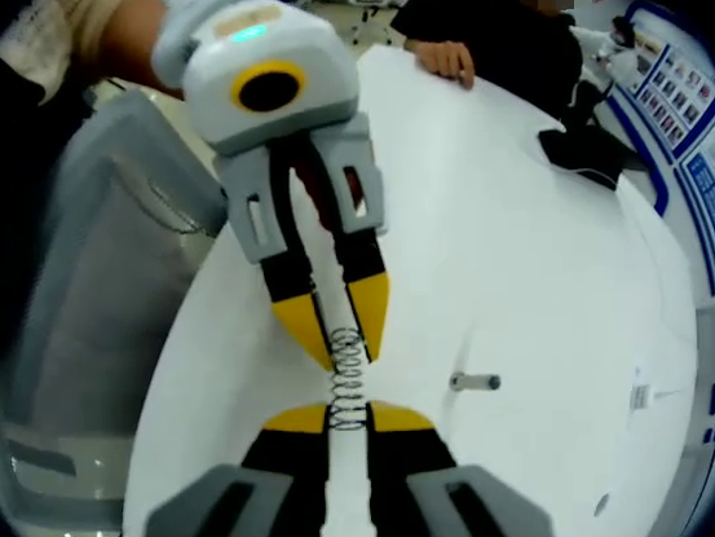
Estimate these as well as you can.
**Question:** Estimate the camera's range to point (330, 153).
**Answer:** 127mm

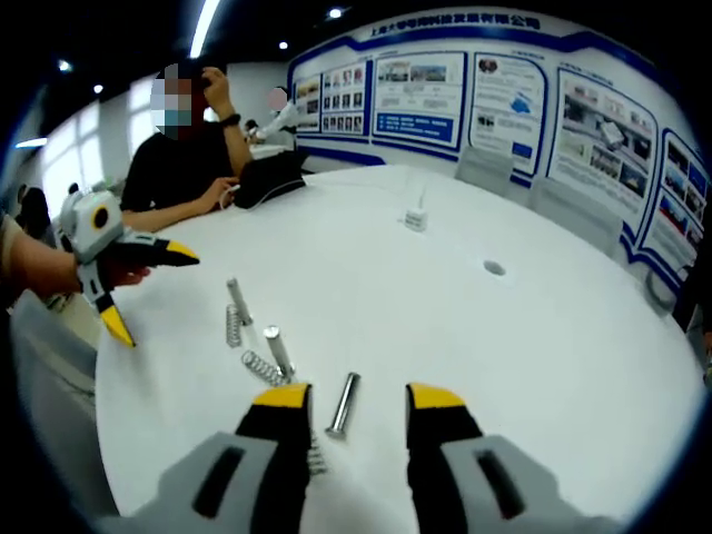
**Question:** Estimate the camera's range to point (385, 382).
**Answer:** 189mm

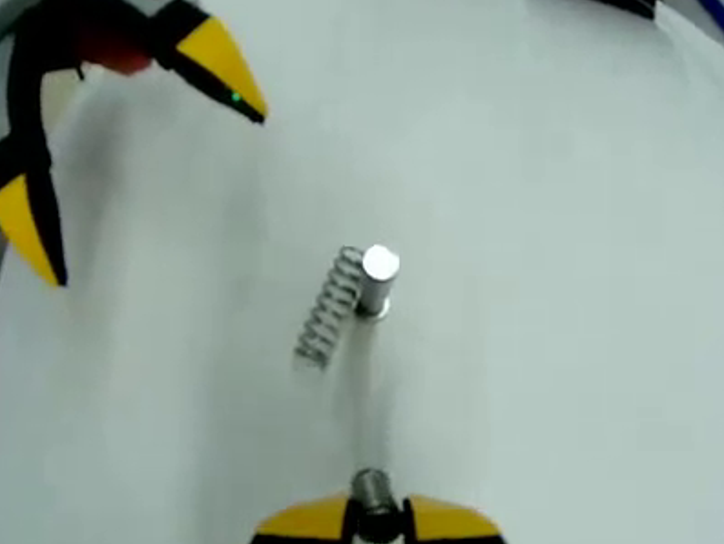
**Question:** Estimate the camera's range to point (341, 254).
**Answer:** 176mm

